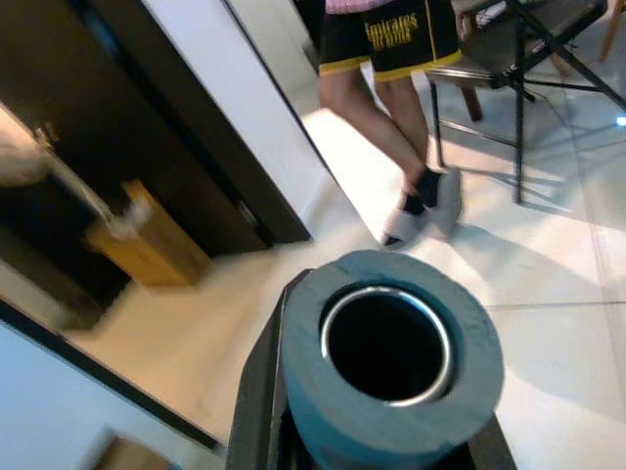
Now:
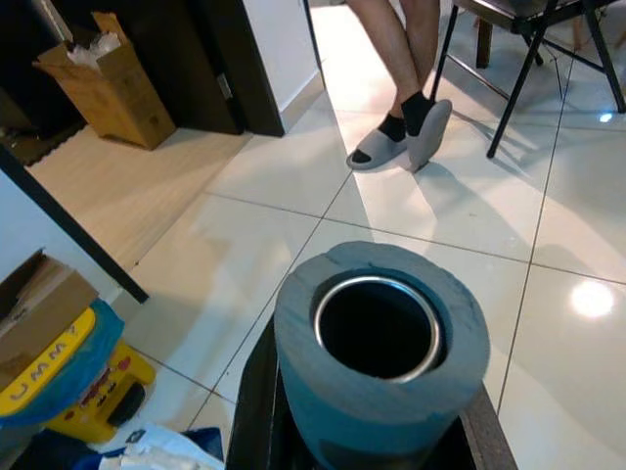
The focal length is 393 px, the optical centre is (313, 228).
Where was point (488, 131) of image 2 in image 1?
[507, 178]
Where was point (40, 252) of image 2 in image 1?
[106, 429]
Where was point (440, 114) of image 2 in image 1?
[450, 182]
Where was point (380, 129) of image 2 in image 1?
[398, 208]
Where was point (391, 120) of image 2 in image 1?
[406, 197]
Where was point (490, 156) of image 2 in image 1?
[519, 201]
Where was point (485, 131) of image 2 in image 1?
[504, 179]
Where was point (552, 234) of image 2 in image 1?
[619, 265]
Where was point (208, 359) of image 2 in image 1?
out of view
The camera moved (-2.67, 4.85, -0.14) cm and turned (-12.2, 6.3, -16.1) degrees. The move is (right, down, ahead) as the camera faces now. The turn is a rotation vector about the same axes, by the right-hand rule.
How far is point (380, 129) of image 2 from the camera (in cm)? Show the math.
Match in image 1: (398, 208)
Lens distortion: small
Without the rotation = (398, 208) rotated by (12.2, -6.3, 16.1) degrees = (370, 143)
Shift in y = 143 - 129 = 14 px
Pixels from centre = 143 - 228 = -85 px
Depth = (focal length · move down - pixels from centre · move ahead) / shift = (393 · 4.85 - (-85) · (-0.14)) / 14 = (1906.05 - 11.9) / 14 = 1894.15 / 14 = 135.3 cm
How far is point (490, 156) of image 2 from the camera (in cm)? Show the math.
Match in image 1: (519, 201)
Lens distortion: small
Without the rotation = (519, 201) rotated by (12.2, -6.3, 16.1) degrees = (482, 171)
Shift in y = 171 - 156 = 15 px
Pixels from centre = 171 - 228 = -57 px
Depth = (focal length · move down - pixels from centre · move ahead) / shift = (393 · 4.85 - (-57) · (-0.14)) / 15 = (1906.05 - 7.98) / 15 = 1898.07 / 15 = 126.5 cm
